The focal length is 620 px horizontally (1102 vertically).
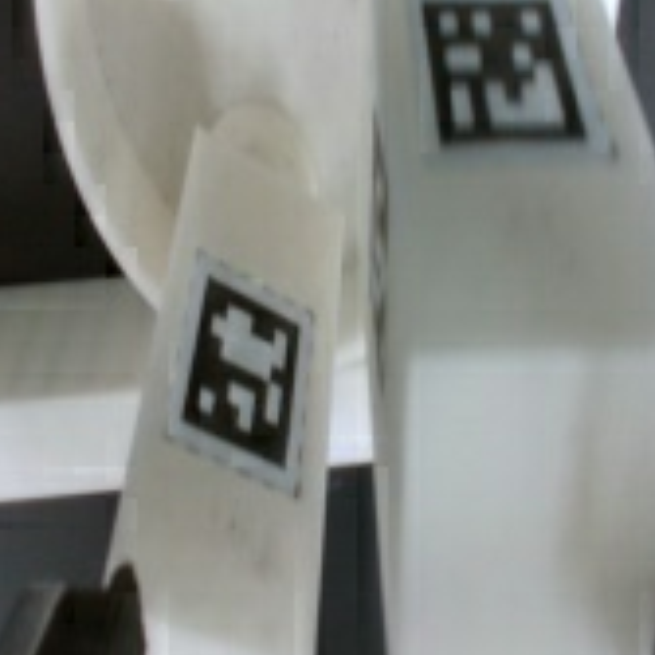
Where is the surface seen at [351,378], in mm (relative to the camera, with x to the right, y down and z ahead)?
(6, 8, 167)

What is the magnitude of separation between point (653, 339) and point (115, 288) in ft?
0.51

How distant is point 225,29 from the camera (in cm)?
15.4

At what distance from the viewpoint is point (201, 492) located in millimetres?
113

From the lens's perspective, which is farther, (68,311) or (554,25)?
(68,311)

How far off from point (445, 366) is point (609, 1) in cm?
9.1

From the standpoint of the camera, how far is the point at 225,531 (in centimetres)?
11.1

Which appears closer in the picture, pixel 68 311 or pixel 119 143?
pixel 119 143

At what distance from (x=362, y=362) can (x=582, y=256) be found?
97 millimetres

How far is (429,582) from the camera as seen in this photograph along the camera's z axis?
76mm

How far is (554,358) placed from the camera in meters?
0.07

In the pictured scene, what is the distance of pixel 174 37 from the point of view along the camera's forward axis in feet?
0.51

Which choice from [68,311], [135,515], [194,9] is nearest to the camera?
[135,515]

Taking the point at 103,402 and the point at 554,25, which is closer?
the point at 554,25

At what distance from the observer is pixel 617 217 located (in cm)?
7.2

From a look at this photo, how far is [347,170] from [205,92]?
38 mm

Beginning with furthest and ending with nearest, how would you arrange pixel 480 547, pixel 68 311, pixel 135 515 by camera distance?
pixel 68 311 > pixel 135 515 > pixel 480 547

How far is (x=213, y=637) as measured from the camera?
0.344ft

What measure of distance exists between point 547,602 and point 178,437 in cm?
6.7

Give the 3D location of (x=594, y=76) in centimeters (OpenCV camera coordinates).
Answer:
(3.7, -1.9, 8.3)

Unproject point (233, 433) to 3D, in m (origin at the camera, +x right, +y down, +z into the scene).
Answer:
(-0.018, 0.011, 0.118)

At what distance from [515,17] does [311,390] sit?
5.8cm

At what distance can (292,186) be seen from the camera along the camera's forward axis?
143 mm
